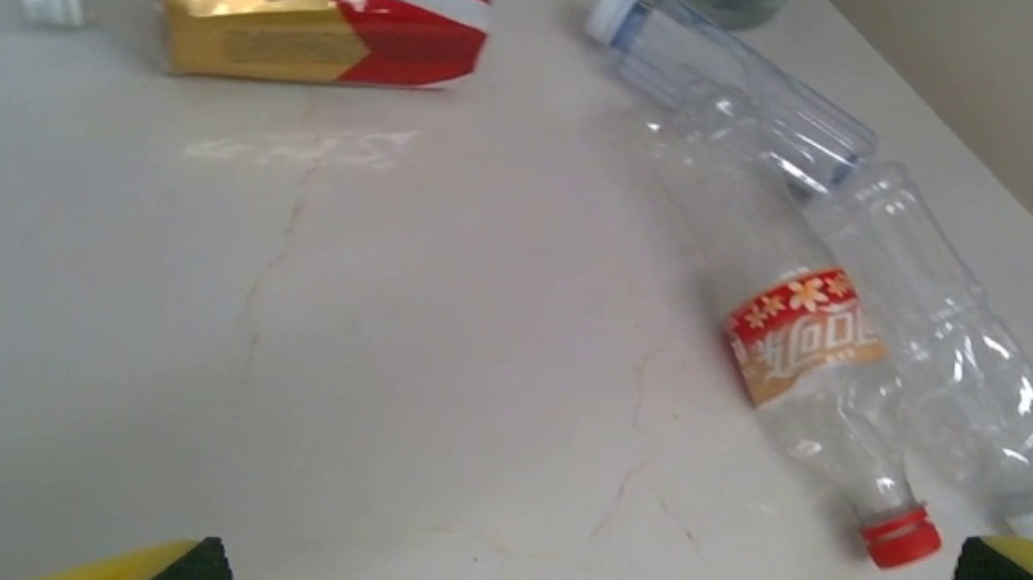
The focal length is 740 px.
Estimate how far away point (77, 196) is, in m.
0.275
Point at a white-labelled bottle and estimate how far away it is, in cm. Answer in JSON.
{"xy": [821, 379], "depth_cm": 31.4}
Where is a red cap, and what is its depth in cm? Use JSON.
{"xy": [907, 538], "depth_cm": 30.7}
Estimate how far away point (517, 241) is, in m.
0.349
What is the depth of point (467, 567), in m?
0.261
